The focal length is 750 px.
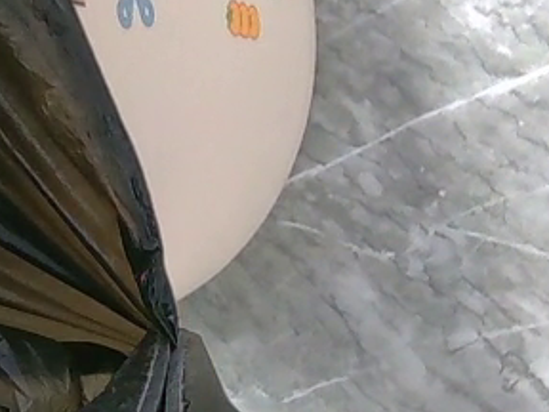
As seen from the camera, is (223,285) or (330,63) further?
(223,285)

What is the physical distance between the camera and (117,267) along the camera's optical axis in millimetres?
151

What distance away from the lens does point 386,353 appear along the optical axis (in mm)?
272

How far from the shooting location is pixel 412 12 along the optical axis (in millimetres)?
256

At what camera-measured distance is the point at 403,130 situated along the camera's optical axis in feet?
0.86

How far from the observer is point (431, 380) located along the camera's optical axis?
0.869 feet

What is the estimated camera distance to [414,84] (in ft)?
0.85

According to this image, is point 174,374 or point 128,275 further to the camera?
point 128,275

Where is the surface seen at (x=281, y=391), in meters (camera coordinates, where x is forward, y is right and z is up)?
(0.295, 0.002, -0.074)

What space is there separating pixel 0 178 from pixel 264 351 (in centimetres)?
17.5

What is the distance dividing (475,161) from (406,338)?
6.6 cm

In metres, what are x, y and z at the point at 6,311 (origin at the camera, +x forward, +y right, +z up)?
(0.146, -0.054, -0.021)

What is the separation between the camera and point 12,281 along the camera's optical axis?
14.5 centimetres

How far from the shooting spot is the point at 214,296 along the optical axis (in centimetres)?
30.7

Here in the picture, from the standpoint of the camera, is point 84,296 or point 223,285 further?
point 223,285

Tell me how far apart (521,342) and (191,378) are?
6.52 inches

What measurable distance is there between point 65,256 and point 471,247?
150mm

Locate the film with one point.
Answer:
(149, 319)
